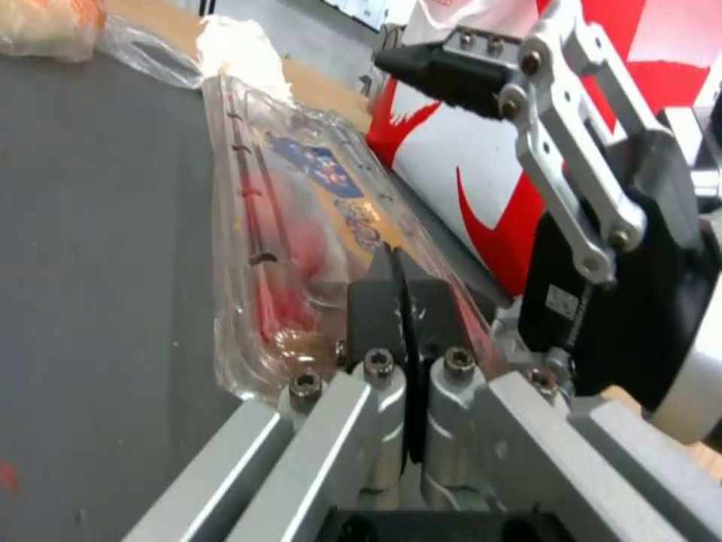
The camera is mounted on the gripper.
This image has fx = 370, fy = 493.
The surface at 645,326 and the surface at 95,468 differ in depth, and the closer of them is the surface at 95,468.
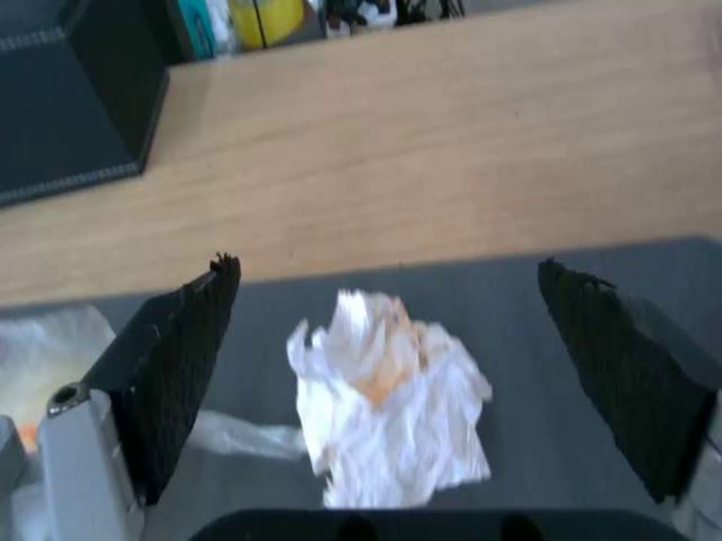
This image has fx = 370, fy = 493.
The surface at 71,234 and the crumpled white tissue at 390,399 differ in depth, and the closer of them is the crumpled white tissue at 390,399.
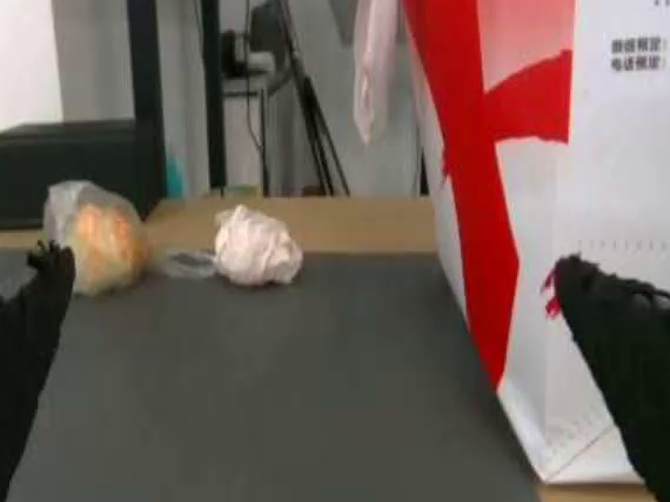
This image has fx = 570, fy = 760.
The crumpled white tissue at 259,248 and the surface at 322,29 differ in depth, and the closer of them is the crumpled white tissue at 259,248.
